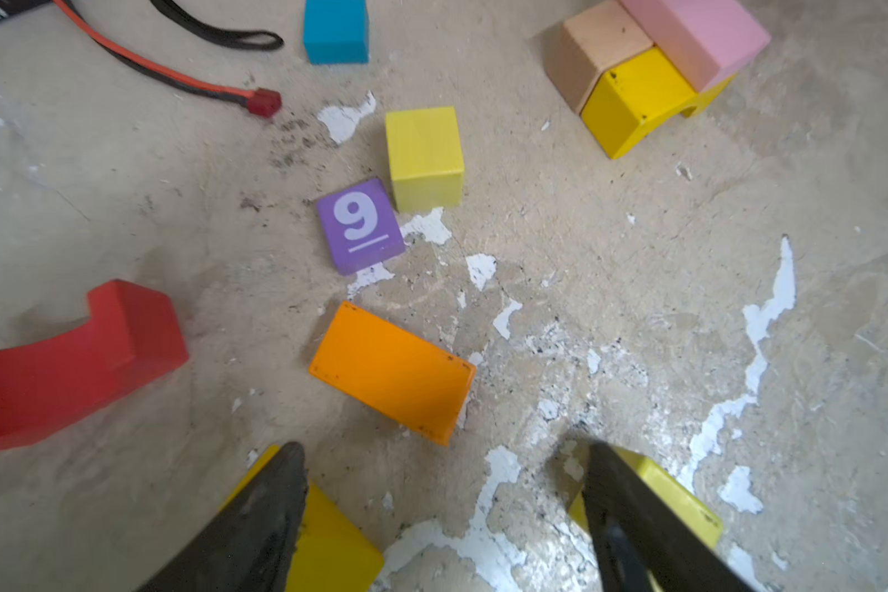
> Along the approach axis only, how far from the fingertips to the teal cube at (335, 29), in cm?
Approx. 15.0 cm.
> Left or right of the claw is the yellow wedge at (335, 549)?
For the yellow wedge at (335, 549), it's left.
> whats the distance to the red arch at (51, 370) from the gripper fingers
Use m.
Looks like 0.149 m.
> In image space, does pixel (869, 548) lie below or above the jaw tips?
In the camera image, pixel (869, 548) is below the jaw tips.
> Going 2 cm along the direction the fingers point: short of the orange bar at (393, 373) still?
Yes
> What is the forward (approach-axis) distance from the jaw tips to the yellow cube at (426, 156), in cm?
8.7 cm from the fingertips.
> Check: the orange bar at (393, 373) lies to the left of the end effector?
Yes
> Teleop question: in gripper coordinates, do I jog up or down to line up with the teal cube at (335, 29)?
In the tool frame, the vertical direction toward the teal cube at (335, 29) is up.
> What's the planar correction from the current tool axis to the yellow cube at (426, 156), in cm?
In the gripper frame, pointing the fingers straight at the yellow cube at (426, 156) calls for a shift of 0.6 cm left and 5.4 cm up.
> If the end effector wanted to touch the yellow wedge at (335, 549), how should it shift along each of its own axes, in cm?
Shift 3.4 cm left, 4.4 cm down and 0.6 cm forward.
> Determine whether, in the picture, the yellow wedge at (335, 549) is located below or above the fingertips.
In the picture, the yellow wedge at (335, 549) is below the fingertips.
